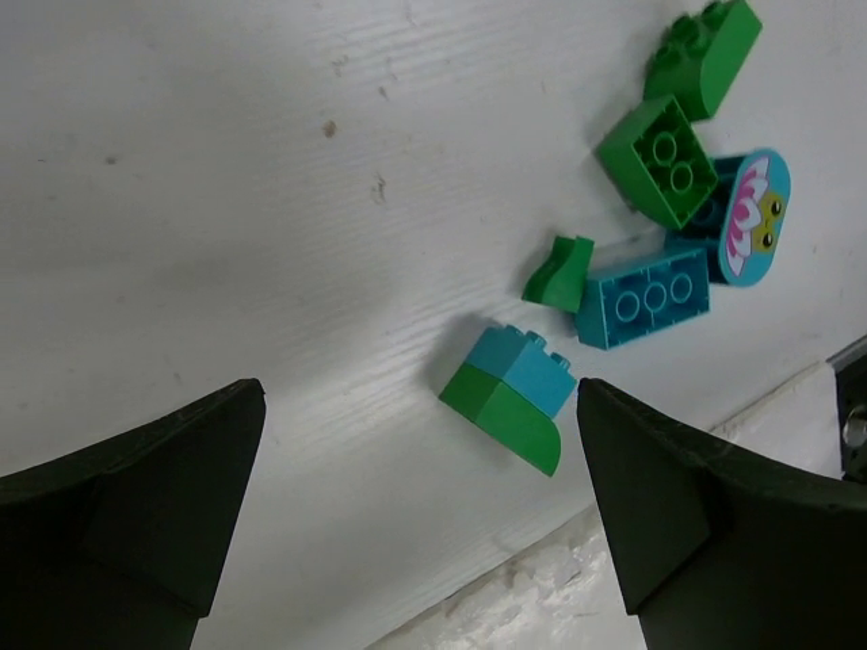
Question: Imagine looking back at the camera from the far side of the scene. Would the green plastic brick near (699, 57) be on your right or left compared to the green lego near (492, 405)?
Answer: left

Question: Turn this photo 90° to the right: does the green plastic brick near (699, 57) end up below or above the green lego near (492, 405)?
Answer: below

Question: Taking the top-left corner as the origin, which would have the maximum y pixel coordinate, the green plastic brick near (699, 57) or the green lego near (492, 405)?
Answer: the green lego

